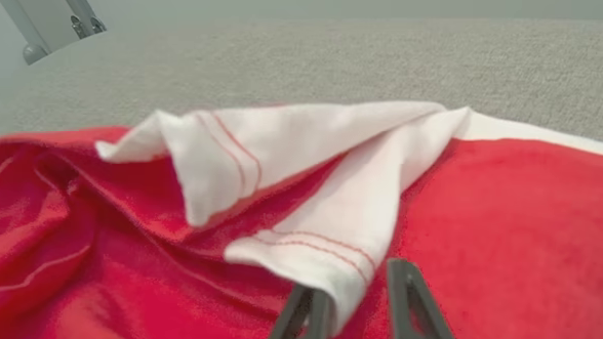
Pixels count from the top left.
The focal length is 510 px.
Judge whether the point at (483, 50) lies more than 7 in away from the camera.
Yes
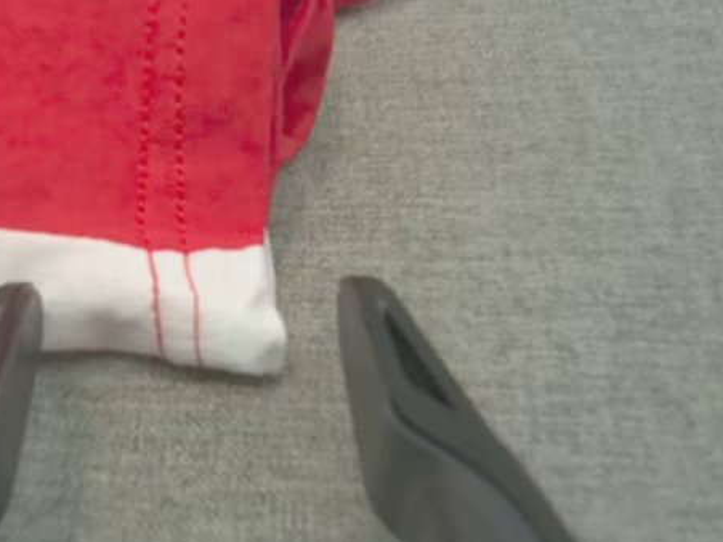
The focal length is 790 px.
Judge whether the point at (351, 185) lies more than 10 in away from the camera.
No
